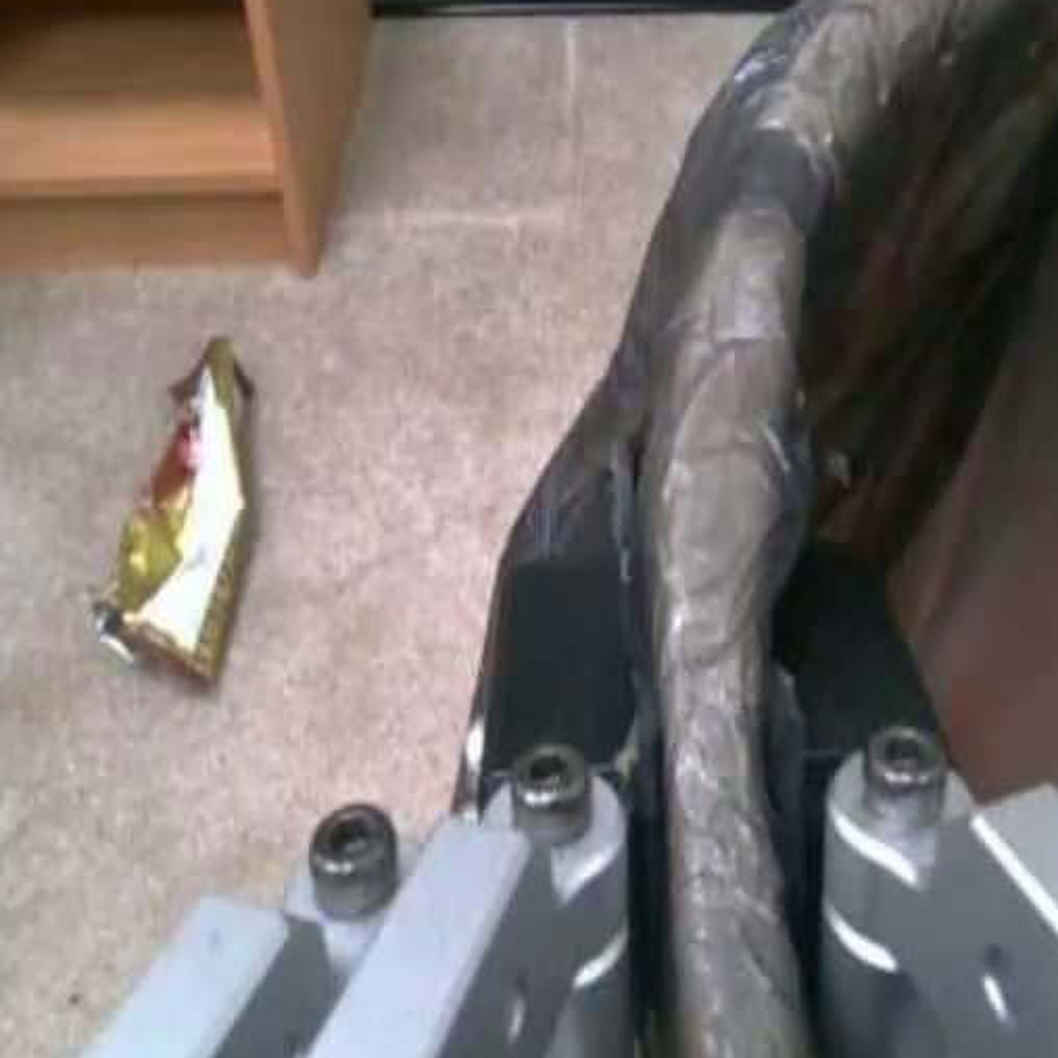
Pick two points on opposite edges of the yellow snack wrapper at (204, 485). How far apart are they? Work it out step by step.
True size ≈ 17.9 cm
Edges: (149, 658), (241, 372)
Size in pixels = sqrt((241 - 149)^2 + (658 - 372)^2) = 300 px
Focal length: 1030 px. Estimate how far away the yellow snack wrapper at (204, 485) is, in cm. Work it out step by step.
Depth = focal length * true size / size in pixels = 1030 * 17.9 / 300 = 61.5 cm
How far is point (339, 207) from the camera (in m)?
0.848
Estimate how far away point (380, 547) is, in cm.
64.6
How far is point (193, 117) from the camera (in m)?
0.814
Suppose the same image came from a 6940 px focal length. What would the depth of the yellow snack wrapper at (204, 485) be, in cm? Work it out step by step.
Depth = focal length * true size / size in pixels = 6940 * 17.9 / 300 = 414.1 cm
